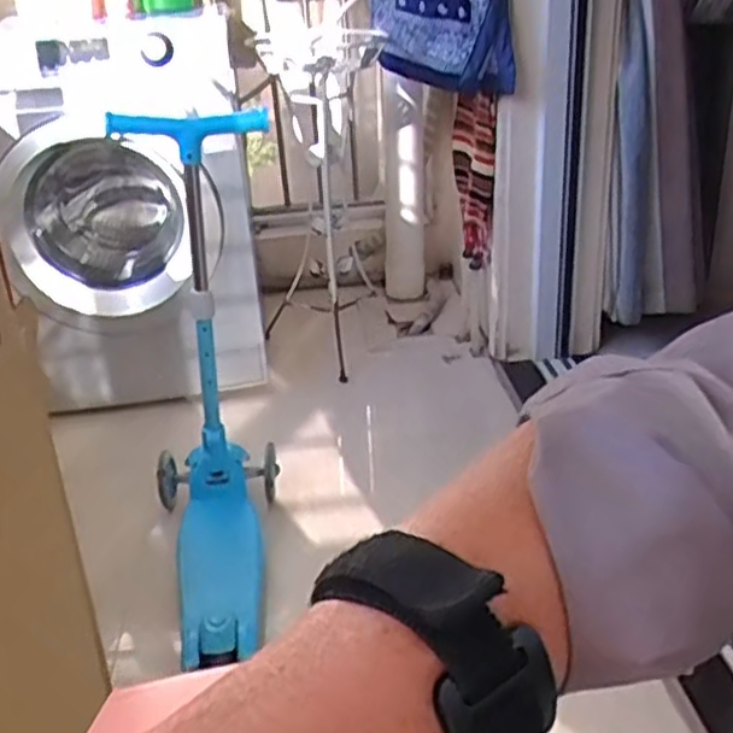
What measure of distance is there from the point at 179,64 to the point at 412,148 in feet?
2.081

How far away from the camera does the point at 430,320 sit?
6.742 feet

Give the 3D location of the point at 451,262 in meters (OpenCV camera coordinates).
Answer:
(0.236, -0.289, 2.268)

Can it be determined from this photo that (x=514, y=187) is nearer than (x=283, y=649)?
No

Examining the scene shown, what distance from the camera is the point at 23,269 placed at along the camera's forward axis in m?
1.652

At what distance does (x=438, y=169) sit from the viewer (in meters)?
2.242

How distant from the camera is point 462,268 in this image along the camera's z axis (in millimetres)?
2203

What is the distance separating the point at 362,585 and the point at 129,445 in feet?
5.728

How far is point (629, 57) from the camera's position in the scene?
147.3cm

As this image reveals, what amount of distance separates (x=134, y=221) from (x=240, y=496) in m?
0.881

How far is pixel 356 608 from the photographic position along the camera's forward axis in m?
0.210

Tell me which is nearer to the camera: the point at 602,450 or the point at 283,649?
the point at 283,649

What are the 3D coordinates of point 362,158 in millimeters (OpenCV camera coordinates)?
(-12, -601, 2351)

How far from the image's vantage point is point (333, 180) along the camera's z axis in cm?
183.6

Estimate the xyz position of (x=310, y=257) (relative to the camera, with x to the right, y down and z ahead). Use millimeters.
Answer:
(-133, -260, 1947)

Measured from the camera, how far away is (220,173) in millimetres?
1592

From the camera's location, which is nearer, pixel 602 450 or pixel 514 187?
pixel 602 450

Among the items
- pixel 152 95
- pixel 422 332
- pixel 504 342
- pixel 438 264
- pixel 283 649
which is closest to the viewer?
pixel 283 649

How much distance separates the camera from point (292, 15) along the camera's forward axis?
210.1 centimetres

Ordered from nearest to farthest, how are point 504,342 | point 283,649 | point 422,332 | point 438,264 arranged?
point 283,649
point 504,342
point 422,332
point 438,264

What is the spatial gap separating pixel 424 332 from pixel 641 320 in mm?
510

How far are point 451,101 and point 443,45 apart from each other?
0.722 feet

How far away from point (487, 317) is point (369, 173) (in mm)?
744
